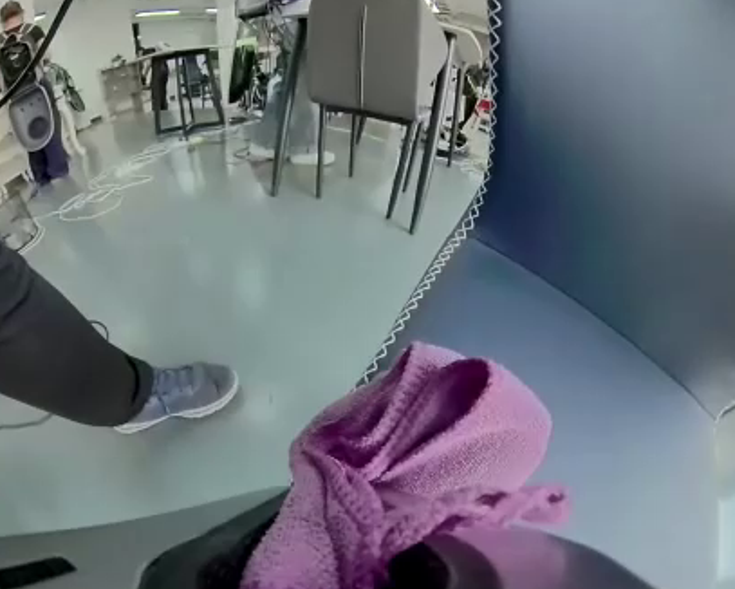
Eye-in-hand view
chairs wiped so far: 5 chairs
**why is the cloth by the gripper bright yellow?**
it's not yellow, the cloth is a pinkish purple.

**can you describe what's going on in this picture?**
a pinkish-purple cloth is bunched up at the gripper, right by a blue chair with zigzag stitching along its edge. someone's leg in dark pants and a sneaker is on the left, on a shiny pale floor. further back there's a grey chair, some tables, loose white cables and a person standing at the far left.

**What distance separates the spot at pixel (x=331, y=109) from the camera (centimeters)? Round it. Just the number.**
95

**Which has more distance from the camera: the spot at pixel (x=474, y=172) or the spot at pixel (x=109, y=544)?**
spot at pixel (x=474, y=172)

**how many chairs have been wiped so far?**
5 chairs have been wiped so far.

**Guess how far the shoe at (x=172, y=391) is from the lens. I need it in centimeters. Round it. Just the number.**
42

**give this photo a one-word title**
wiping

